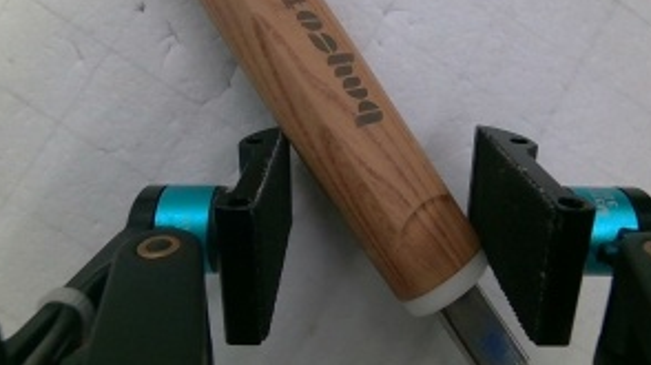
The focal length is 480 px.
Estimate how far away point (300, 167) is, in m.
0.107
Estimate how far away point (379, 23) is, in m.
0.114
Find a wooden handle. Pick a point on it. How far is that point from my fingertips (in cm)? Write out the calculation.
Where the fingertips would meet: pixel (378, 175), depth ~ 11.4 cm
Wooden handle: pixel (295, 51), depth ~ 8.1 cm
Ahead = object depth - fingertip depth = 8.1 - 11.4 = -3.3 cm
Right of the fingertips ~ -1.7 cm
Down from the fingertips ~ -2.3 cm
Straight-line distance = sqrt(ahead**2 + right**2 + down**2) = sqrt((-3.3)**2 + (-1.7)**2 + (-2.3)**2) = 4.4 cm
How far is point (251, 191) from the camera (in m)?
0.070
